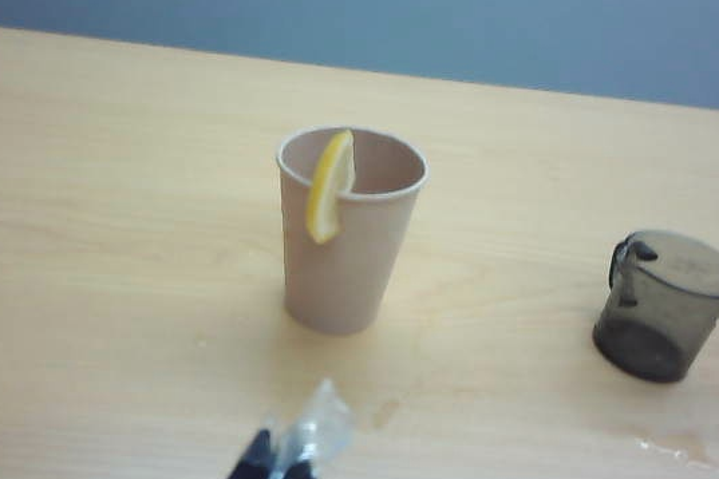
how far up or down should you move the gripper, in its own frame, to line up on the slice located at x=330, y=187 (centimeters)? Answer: Down: 3.2 centimetres
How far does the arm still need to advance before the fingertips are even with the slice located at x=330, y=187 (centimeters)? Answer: 15.7 centimetres
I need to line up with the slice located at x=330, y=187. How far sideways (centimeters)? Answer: Right: 0.6 centimetres
